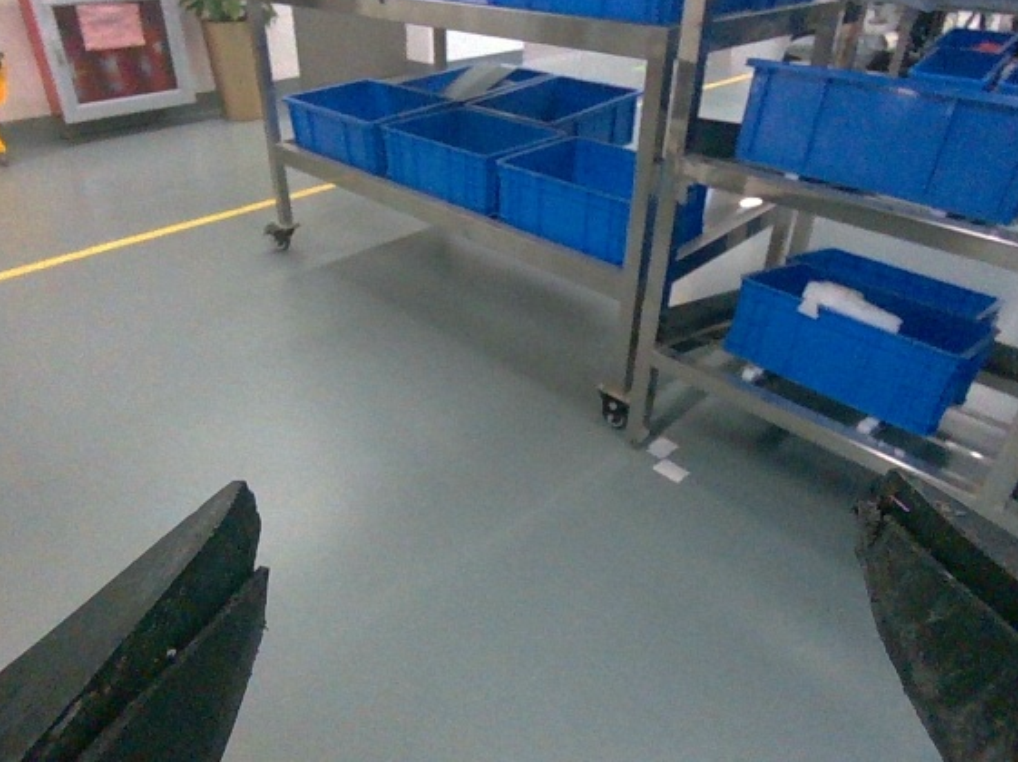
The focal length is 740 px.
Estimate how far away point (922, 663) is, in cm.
9.2
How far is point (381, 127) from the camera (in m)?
2.06
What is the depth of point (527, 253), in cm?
175.4
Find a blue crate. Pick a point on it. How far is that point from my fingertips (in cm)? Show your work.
Where the fingertips would meet: at (565, 508), depth ≈ 10.0 cm
Blue crate: at (980, 155), depth ≈ 106.0 cm
Ahead = object depth - fingertip depth = 106.0 - 10.0 = 96.0 cm
Right of the fingertips ≈ 68.9 cm
Down from the fingertips ≈ -29.7 cm
Distance = sqrt(ahead^2 + right^2 + down^2) = sqrt(96.0^2 + 68.9^2 + (-29.7)^2) = 121.8 cm
